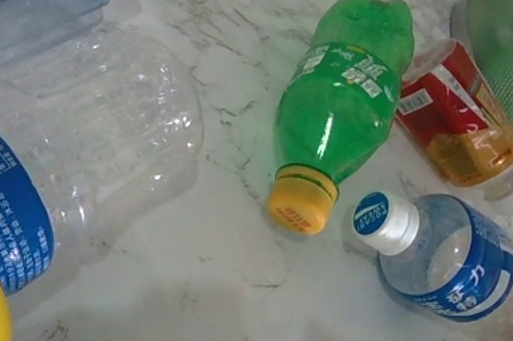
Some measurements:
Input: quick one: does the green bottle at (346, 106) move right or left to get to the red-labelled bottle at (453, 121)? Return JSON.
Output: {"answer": "right"}
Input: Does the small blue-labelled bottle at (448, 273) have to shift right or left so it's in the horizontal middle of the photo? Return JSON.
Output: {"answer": "left"}
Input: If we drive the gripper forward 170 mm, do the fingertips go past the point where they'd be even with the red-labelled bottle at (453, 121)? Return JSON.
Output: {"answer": false}
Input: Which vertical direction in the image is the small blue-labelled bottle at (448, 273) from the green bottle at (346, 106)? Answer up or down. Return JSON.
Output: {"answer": "down"}
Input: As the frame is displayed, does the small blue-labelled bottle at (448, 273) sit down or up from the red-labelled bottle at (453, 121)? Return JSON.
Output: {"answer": "down"}
